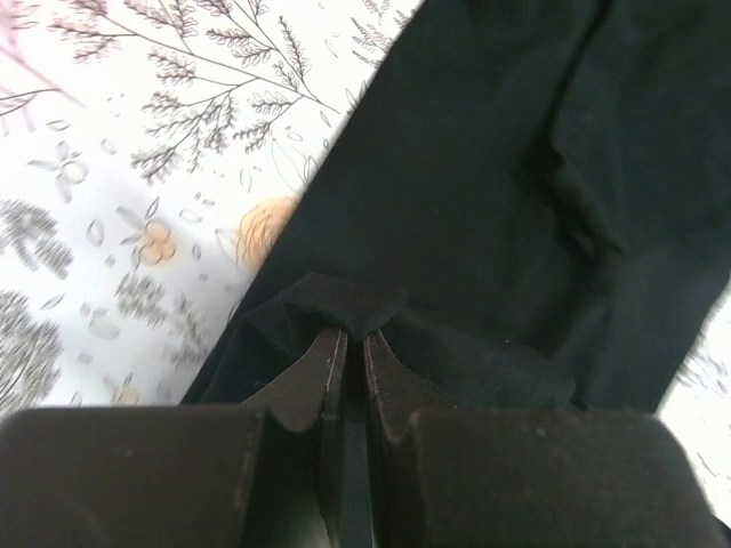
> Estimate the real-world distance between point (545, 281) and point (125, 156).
8.2 inches
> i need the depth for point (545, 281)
9.3 inches
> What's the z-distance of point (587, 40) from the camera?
8.8 inches
